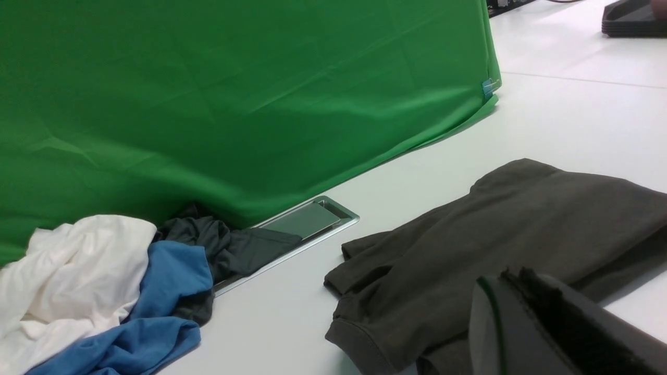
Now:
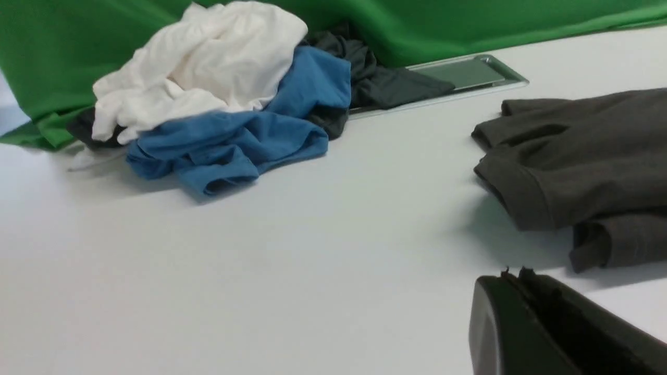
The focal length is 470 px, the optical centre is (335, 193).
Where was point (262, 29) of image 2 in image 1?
[112, 241]
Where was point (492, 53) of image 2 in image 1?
[326, 193]
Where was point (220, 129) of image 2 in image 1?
[89, 358]
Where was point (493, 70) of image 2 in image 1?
[330, 211]
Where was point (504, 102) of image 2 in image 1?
[342, 246]
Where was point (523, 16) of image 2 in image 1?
[341, 158]
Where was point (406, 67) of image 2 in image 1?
[257, 226]
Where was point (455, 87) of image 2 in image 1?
[302, 238]
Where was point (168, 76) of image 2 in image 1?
[23, 315]
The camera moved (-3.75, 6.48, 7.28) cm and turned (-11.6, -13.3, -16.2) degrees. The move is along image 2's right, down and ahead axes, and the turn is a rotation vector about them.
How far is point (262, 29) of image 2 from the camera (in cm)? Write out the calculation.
Match in image 1: (112, 241)
Lens distortion: small
With the camera's turn undone = (112, 241) rotated by (11.6, 13.3, 16.2) degrees = (240, 101)
Disparity in y = 101 − 29 = 72 px
Pixels from centre = 101 − 193 = -92 px
Depth = (focal length × move down − pixels from centre × move ahead) / disparity = (470 × 6.48 − (-92) × 7.28) / 72 = (3045.6 − (-669.76)) / 72 = 3715.36 / 72 = 51.6 cm
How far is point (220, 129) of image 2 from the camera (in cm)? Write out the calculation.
Match in image 1: (89, 358)
Lens distortion: small
With the camera's turn undone = (89, 358) rotated by (11.6, 13.3, 16.2) degrees = (201, 197)
Disparity in y = 197 − 129 = 68 px
Pixels from centre = 197 − 193 = 4 px
Depth = (focal length × move down − pixels from centre × move ahead) / disparity = (470 × 6.48 − 4 × 7.28) / 68 = (3045.6 − 29.12) / 68 = 3016.48 / 68 = 44.4 cm
